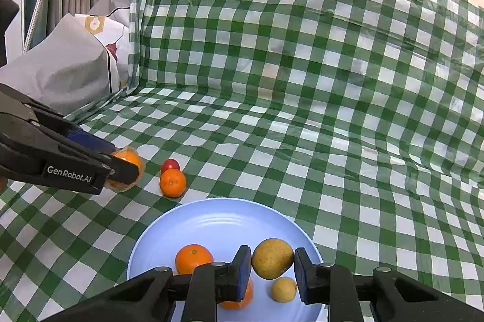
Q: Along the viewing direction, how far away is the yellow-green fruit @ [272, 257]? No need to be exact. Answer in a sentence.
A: The yellow-green fruit @ [272, 257] sits about 14 centimetres away.
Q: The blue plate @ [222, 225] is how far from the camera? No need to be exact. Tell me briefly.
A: Depth: 30 centimetres.
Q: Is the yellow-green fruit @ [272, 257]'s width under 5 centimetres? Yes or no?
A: Yes
